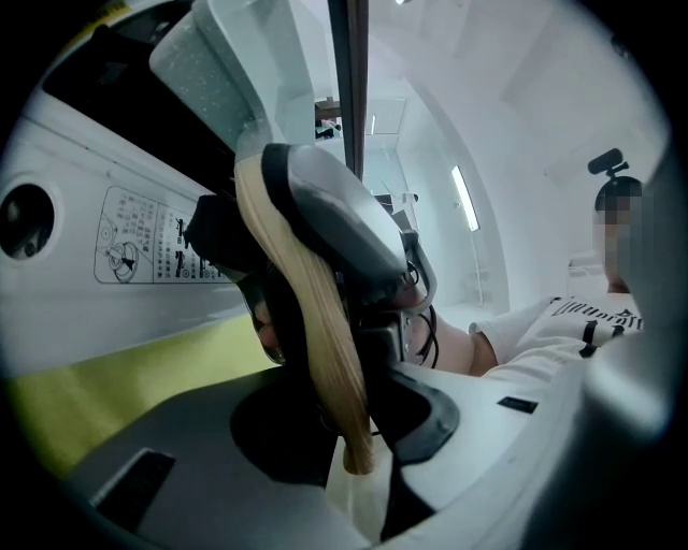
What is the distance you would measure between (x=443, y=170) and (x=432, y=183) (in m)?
0.401

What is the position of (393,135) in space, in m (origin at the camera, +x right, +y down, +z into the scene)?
(1.199, -3.343, 3.083)

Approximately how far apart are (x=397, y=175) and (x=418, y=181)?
50.4cm

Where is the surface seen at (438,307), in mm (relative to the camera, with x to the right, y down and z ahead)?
(1999, 696, 3127)

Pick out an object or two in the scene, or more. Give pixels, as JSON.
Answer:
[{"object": "pan", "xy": [215, 66]}, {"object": "handle", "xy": [323, 353]}]

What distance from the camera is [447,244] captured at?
3.101 metres

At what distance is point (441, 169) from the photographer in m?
2.794

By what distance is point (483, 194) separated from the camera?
1.162 meters

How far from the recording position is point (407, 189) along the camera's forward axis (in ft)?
10.618

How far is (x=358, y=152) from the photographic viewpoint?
0.579 metres

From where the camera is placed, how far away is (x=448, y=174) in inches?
103.24

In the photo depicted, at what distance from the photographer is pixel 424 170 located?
3136mm

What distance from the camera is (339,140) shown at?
10.506 ft
